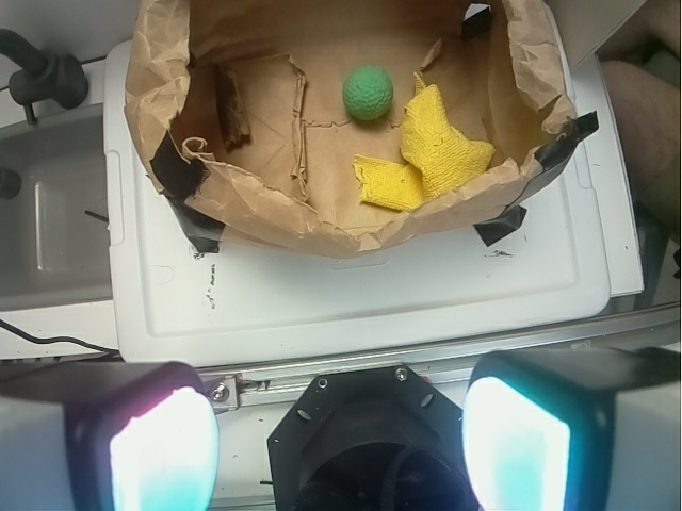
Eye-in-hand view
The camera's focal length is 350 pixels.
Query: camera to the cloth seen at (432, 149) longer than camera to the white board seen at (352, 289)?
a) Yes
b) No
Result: b
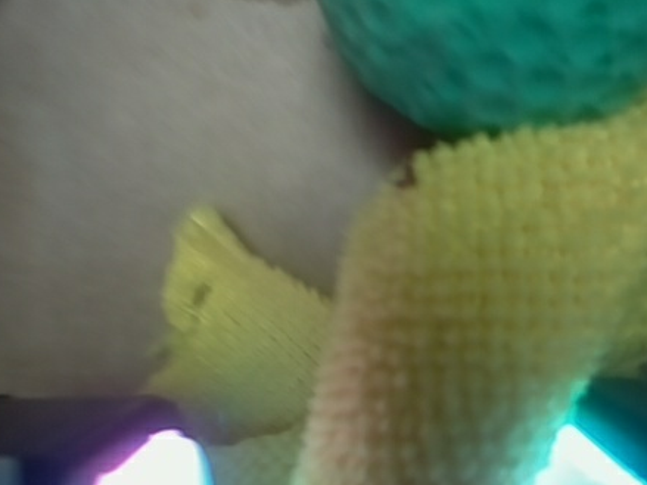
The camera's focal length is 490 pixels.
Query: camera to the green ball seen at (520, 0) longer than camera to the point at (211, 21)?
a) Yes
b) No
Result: b
